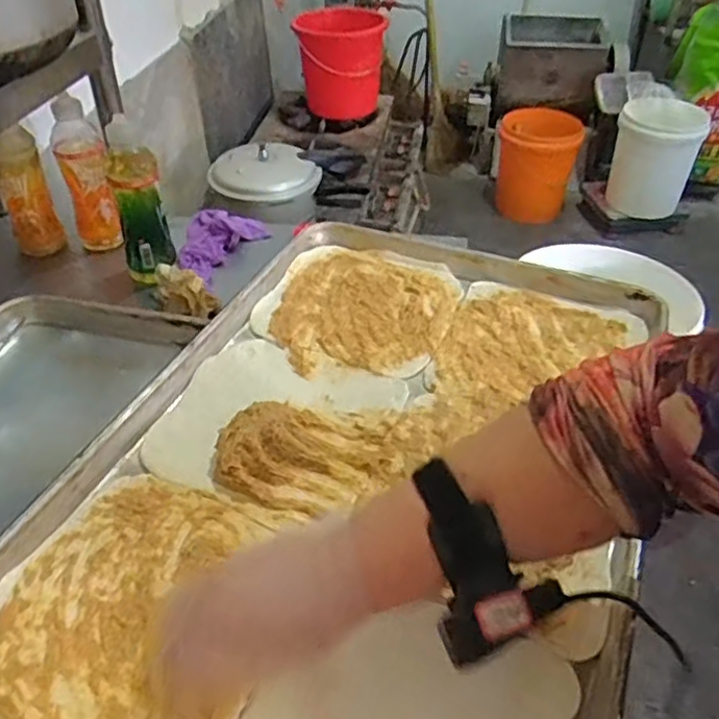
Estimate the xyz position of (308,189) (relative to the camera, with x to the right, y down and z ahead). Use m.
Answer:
(-0.128, -0.432, 1.715)

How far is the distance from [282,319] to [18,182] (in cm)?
53.1

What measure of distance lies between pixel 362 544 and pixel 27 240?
85.5 cm

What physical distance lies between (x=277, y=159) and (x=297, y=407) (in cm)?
130.2

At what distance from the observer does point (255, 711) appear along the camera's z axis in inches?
15.43

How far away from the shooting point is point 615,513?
35.3cm

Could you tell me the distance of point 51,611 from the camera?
44.8 centimetres

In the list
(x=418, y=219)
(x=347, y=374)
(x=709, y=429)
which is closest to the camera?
(x=709, y=429)

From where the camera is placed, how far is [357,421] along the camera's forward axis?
58.2 cm

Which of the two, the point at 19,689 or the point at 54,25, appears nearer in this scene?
the point at 19,689

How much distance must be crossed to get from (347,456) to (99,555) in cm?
19.8

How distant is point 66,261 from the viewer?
103.7 cm

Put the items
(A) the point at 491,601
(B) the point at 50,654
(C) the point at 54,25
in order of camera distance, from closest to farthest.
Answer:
(A) the point at 491,601 < (B) the point at 50,654 < (C) the point at 54,25

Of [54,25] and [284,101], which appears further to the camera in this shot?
[284,101]

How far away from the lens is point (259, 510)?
507mm

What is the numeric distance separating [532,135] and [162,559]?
2.518 metres

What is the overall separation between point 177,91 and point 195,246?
105.2 centimetres

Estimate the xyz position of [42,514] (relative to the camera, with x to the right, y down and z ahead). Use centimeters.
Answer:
(-22.9, 11.1, 48.7)

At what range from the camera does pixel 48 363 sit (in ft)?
2.199

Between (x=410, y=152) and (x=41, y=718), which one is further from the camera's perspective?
(x=410, y=152)

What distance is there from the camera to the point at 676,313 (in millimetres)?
1221

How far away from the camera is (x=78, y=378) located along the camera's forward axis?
66.7 cm

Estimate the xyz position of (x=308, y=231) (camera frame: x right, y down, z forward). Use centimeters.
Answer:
(-5.9, -14.8, 78.6)
